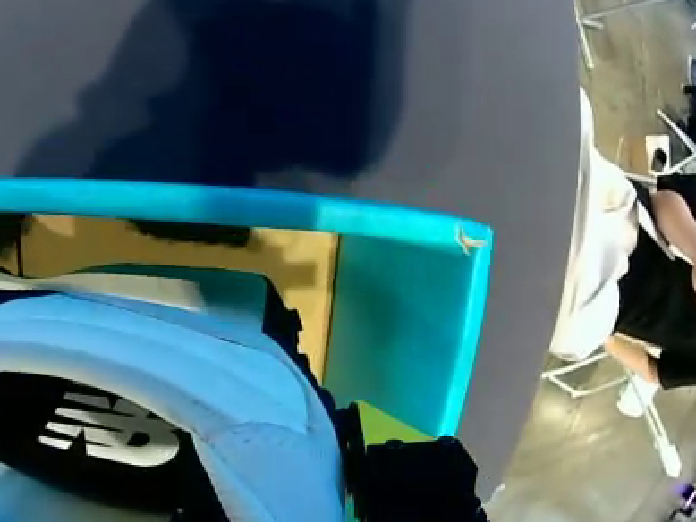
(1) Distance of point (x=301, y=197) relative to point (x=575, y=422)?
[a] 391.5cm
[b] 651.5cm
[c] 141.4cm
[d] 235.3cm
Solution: d
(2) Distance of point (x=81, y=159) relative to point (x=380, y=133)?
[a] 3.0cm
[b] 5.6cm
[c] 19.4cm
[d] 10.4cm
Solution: c
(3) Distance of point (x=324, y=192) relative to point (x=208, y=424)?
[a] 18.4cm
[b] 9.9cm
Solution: a
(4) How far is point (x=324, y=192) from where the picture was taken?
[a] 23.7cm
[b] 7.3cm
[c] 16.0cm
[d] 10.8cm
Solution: a
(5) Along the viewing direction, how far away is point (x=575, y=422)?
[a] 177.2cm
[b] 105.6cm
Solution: a
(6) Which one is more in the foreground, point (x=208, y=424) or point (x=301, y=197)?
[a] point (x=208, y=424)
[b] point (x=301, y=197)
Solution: a
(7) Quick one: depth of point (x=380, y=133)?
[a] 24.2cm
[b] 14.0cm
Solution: a
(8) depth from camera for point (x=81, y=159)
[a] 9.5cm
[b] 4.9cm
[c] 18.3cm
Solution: c
